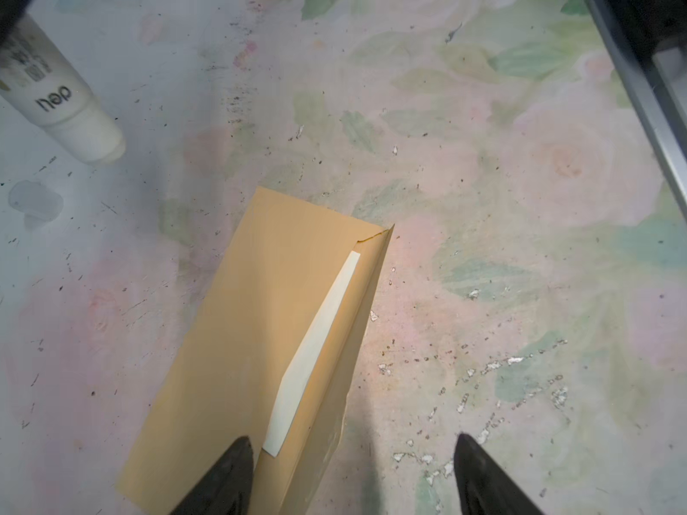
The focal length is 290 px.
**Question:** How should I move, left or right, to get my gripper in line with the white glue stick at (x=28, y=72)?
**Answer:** left

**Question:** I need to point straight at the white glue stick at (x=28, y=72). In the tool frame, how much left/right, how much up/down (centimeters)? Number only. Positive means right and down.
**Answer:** -10.9, -10.4

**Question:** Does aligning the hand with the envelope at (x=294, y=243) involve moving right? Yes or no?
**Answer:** No

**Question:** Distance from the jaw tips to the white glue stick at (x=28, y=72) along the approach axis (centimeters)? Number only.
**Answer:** 5.9

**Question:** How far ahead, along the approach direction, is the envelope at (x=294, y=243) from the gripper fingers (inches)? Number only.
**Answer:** 5.5

